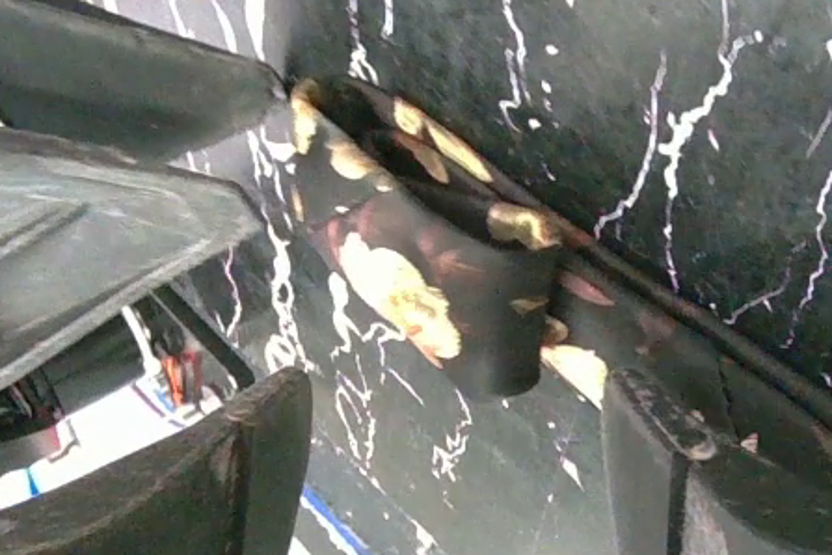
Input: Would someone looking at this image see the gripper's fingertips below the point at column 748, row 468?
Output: no
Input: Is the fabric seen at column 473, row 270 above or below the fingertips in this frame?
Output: above
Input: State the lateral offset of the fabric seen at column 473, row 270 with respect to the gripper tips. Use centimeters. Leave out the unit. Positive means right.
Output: 0.4
